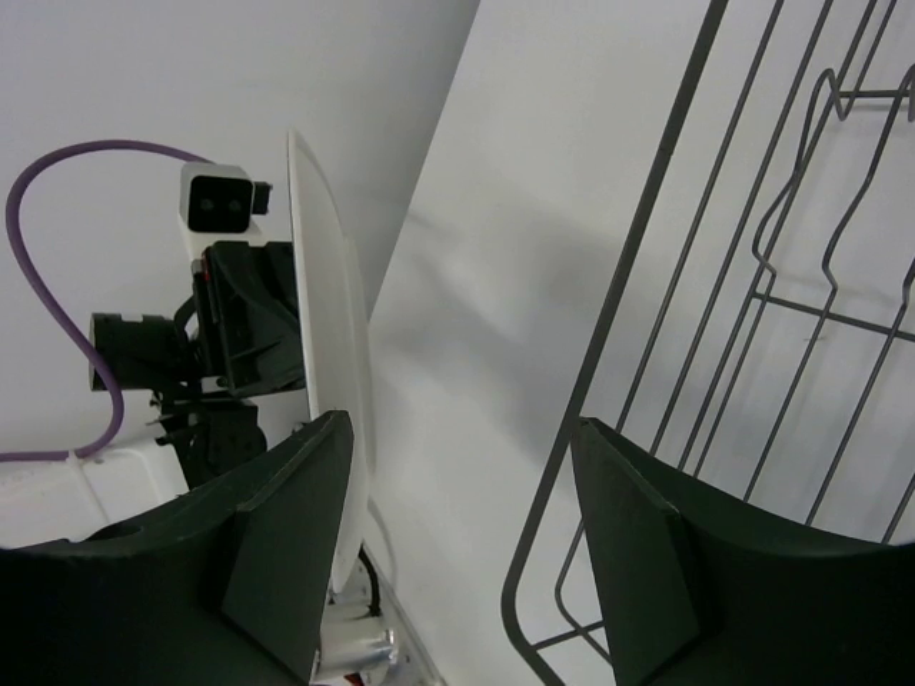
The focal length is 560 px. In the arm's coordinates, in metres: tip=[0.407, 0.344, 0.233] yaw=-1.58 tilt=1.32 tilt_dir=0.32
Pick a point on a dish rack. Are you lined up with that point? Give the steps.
Dish rack: at (764, 379)
Where the gripper would land if it went straight down: (816, 473)
Error right in the picture ≈ -0.017 m
Error up in the picture ≈ 0.054 m
Picture right, in the arm's axes = (cos(yaw), sin(yaw)) = (cos(-1.58), sin(-1.58)) = (-0.009, -1.000)
Picture up, in the arm's axes = (-sin(yaw), cos(yaw)) = (1.000, -0.009)
Move = error right × picture right + error up × picture up = -0.017 × (-0.009, -1.000) + 0.054 × (1.000, -0.009) = (0.054, 0.017) m
Goal = tip + move = (0.407, 0.344) + (0.054, 0.017) = (0.461, 0.361) m
Distance to move = √(0.054² + 0.017²) = 0.057 m
Lined up (within 0.02 m)? 0.057 ≥ 0.02, so no
